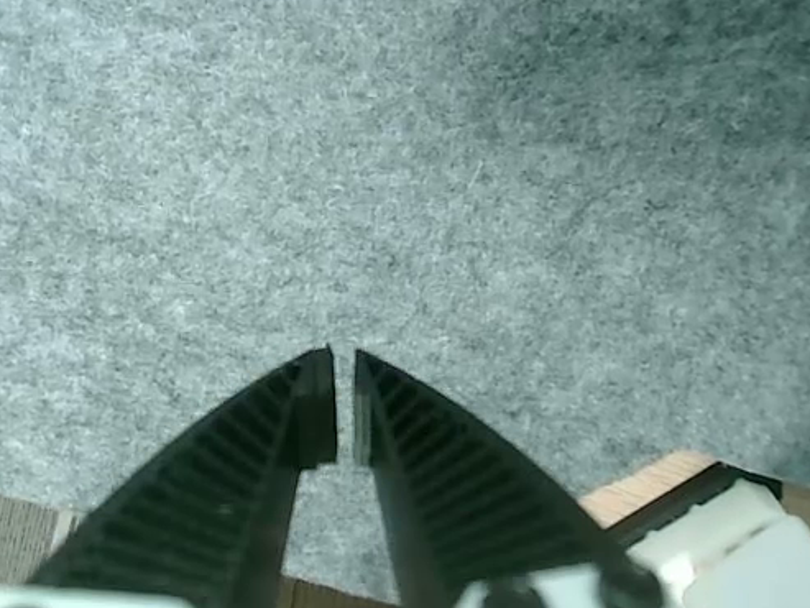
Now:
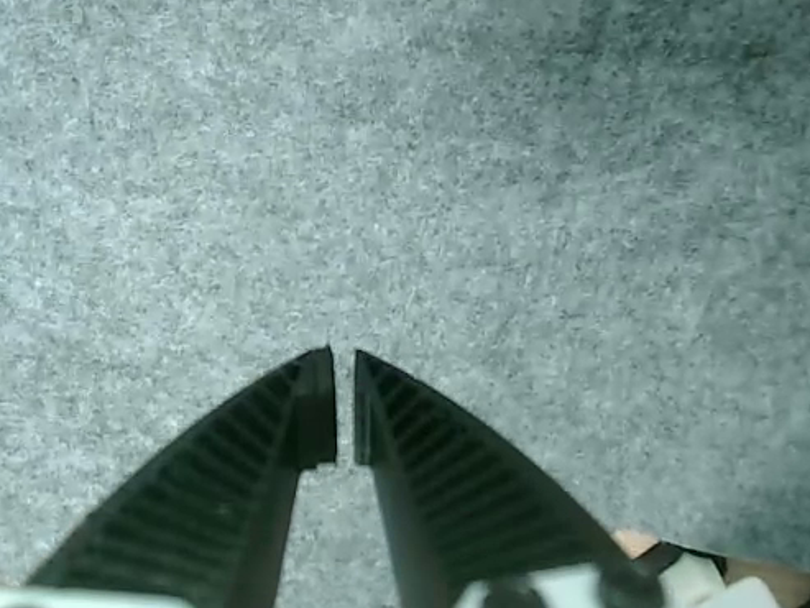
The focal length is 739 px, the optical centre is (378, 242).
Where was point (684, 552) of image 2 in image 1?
[740, 478]
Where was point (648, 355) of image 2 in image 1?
[737, 258]
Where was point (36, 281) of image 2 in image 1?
[24, 130]
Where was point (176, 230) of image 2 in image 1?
[202, 77]
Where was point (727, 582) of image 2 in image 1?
[784, 510]
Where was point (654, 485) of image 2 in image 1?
[723, 401]
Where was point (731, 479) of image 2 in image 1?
[808, 398]
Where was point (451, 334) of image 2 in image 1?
[516, 222]
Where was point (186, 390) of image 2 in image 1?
[199, 272]
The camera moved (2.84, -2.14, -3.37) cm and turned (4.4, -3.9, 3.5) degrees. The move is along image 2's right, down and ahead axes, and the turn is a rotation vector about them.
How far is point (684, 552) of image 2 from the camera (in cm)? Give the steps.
Same point in image 1: (740, 478)
Lens distortion: small
Corrected for the turn = (740, 478) rotated by (-4.4, 3.9, -3.5) degrees = (833, 527)
Parallax in x = 833 - 684 = 149 px
Pixels from centre = 833 - 378 = 455 px
Depth = (focal length · move right - pixels from centre · move ahead) / parallax = (739 · 2.84 - 455 · (-3.37)) / 149 = (2098.76 - (-1533.35)) / 149 = 3632.11 / 149 = 24.4 cm
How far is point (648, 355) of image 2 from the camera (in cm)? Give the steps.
Same point in image 1: (737, 258)
Lens distortion: small
Corrected for the turn = (737, 258) rotated by (-4.4, 3.9, -3.5) degrees = (805, 292)
Parallax in x = 805 - 648 = 157 px
Pixels from centre = 805 - 378 = 427 px
Depth = (focal length · move right - pixels from centre · move ahead) / parallax = (739 · 2.84 - 427 · (-3.37)) / 157 = (2098.76 - (-1438.99)) / 157 = 3537.75 / 157 = 22.5 cm
